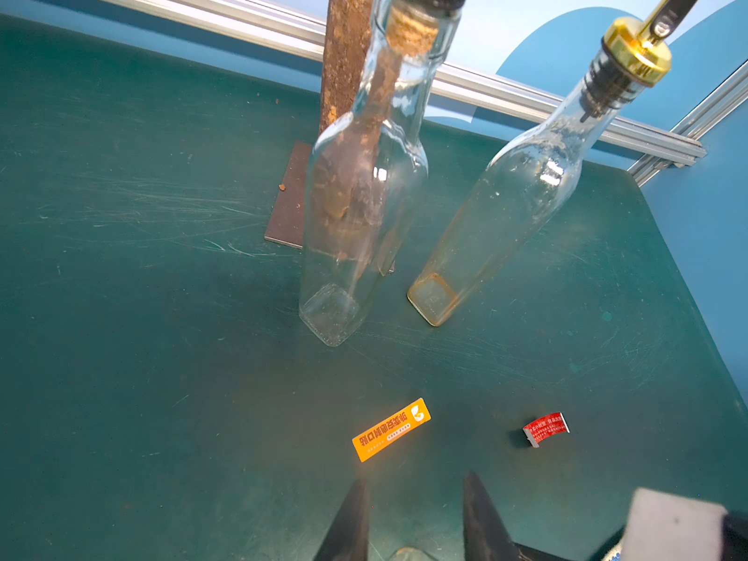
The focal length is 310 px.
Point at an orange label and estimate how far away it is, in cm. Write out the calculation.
Pixel: (377, 439)
Opposite edges: (356, 451), (426, 408)
Apparent size = √((426 - 356)² + (451 - 408)²) = 82 px
Actual size ≈ 7.4 cm
Distance = focal length × actual size / apparent size = 310 × 7.4 / 82 = 28.0 cm
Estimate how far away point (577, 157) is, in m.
0.190
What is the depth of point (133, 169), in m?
0.307
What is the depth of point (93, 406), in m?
0.232
